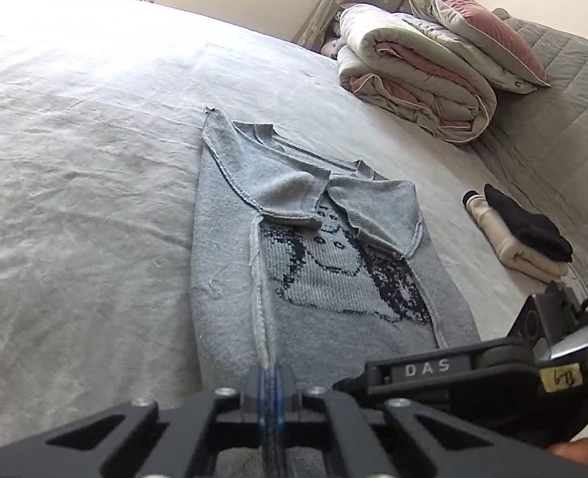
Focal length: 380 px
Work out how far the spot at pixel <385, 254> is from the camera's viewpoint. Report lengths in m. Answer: About 0.422 m
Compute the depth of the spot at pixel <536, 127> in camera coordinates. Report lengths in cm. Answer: About 99.6 cm
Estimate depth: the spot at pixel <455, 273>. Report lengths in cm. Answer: About 47.3 cm
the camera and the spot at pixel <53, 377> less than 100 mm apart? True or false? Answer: False
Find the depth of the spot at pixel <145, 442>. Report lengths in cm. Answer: About 7.1 cm
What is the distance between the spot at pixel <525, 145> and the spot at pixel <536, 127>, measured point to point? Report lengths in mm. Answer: About 76 mm
